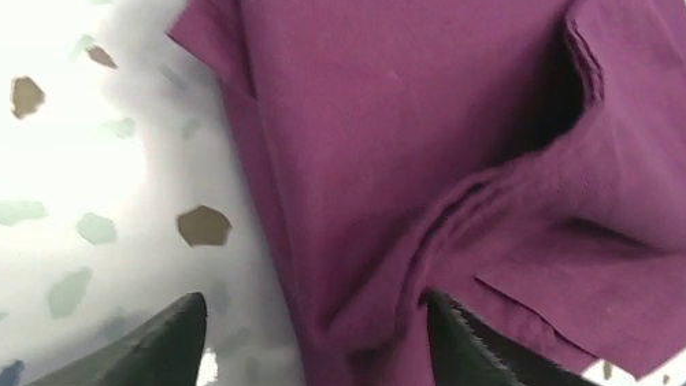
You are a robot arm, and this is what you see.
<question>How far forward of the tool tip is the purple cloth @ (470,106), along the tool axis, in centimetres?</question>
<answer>7.3cm or so.</answer>
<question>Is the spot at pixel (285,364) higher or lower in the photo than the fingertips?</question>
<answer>The spot at pixel (285,364) is lower in the photo.</answer>
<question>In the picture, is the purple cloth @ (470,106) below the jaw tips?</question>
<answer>No.</answer>
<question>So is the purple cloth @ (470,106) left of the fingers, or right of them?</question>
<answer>Right!</answer>
